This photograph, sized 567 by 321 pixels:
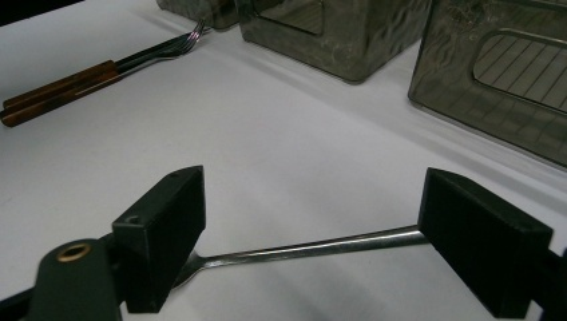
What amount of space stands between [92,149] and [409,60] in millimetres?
263

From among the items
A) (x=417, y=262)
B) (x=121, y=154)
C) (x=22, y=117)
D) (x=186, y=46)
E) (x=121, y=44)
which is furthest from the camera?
(x=121, y=44)

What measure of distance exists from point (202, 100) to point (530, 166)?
22.6 cm

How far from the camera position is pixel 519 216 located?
0.068 metres

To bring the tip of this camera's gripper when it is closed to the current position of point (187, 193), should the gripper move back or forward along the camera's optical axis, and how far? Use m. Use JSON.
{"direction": "back", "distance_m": 0.031}

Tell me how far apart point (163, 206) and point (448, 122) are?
7.37 inches

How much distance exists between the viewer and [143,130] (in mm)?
224

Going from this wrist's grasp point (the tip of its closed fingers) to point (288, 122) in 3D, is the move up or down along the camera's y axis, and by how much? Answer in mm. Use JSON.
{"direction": "up", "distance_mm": 34}

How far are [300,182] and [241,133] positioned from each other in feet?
0.205

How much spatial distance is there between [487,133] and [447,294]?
0.108 m

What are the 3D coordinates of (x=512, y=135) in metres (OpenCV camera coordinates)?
(0.134, -0.014, 0.168)

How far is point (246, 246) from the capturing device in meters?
0.149

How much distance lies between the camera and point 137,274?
2.49 inches

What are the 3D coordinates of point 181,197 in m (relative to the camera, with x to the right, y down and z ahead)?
(-0.027, 0.010, 0.077)

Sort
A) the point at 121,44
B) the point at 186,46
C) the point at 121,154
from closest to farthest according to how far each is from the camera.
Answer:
the point at 121,154 < the point at 186,46 < the point at 121,44

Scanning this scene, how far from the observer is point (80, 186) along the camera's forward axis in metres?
0.192

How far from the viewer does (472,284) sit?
0.076 metres

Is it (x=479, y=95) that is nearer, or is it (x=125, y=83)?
(x=479, y=95)

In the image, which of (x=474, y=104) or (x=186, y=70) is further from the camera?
(x=186, y=70)

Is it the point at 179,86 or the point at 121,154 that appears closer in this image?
the point at 121,154

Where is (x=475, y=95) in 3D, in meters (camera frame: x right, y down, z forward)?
(0.114, -0.038, 0.171)

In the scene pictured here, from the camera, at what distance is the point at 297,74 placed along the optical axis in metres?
0.250

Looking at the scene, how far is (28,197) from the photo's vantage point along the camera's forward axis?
19.1 centimetres

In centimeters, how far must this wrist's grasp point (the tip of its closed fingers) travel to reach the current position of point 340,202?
5.5

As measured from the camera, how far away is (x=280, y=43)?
10.40 inches

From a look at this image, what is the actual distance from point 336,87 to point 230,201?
0.411ft

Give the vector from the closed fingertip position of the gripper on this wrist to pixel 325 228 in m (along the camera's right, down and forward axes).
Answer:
(0.013, 0.028, 0.038)
